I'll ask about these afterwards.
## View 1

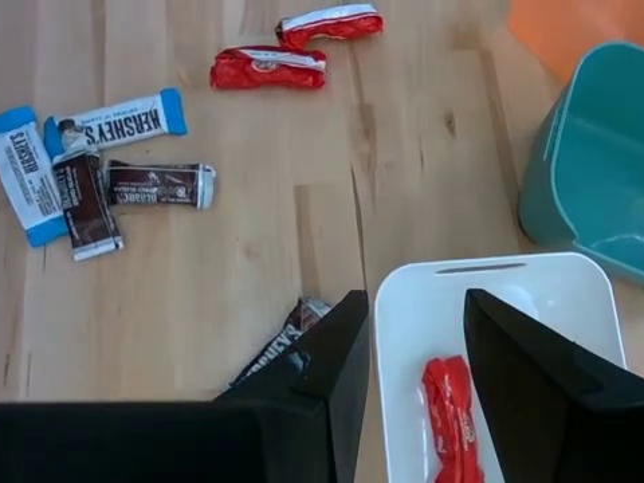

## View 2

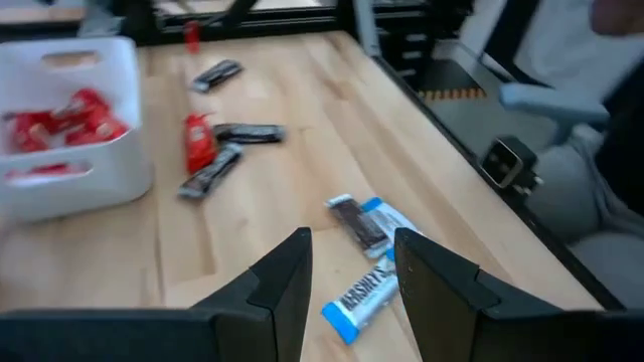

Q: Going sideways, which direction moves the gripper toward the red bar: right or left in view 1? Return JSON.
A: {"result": "right"}
